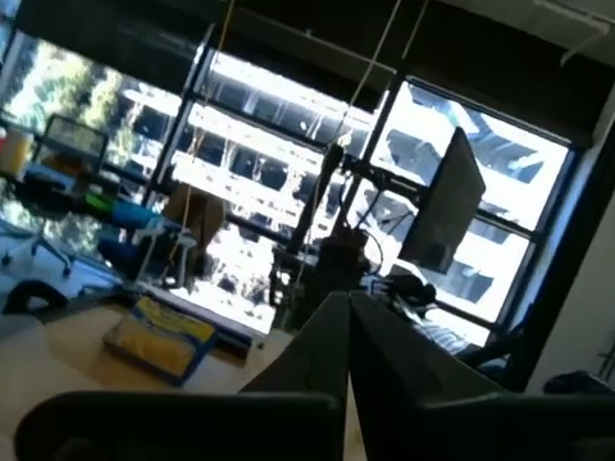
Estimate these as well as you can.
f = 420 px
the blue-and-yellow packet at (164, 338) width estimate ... 12.8 cm
